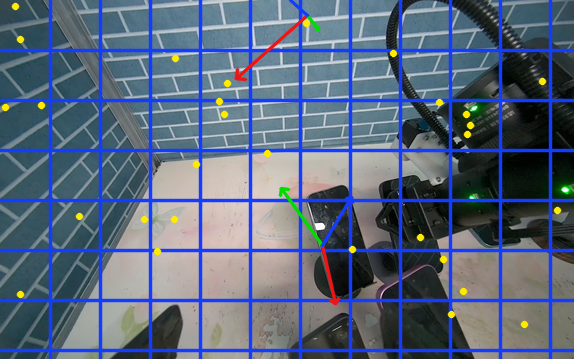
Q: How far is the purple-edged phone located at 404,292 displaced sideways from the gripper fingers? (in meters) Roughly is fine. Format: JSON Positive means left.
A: {"left_m": -0.13}
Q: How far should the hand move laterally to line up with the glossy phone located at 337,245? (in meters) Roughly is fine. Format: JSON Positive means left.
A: {"left_m": -0.09}
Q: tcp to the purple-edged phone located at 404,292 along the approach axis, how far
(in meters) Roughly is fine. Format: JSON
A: {"value_m": 0.08}
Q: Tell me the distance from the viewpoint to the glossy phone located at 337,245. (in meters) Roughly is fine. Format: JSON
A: {"value_m": 0.30}
